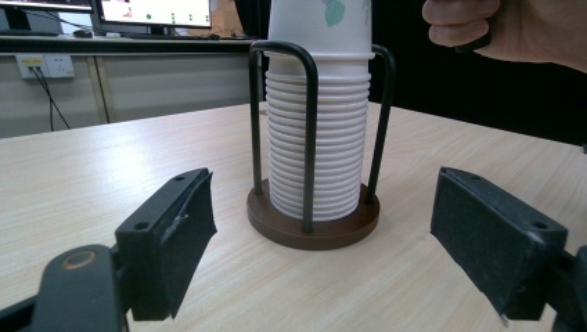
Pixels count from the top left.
In terms of distance from the camera, by what margin does pixel column 518, row 190 exceed pixel column 428, row 271? Answer: 11.2 cm
Guess how far pixel column 200, row 273 is from the lens. Answer: 18.2 cm
Can you tell how far pixel column 470, row 143 is from the camera? Answer: 43.8 cm
Need the camera-distance difference: pixel column 240, row 248 minus pixel column 140, row 231. Answer: 14.7 cm
Checking: how far is pixel column 211, row 257 from my camera right now? Answer: 19.4 cm
Based on this photo, what's the distance between pixel column 200, row 273 and pixel column 211, row 257? Answer: 1.4 cm
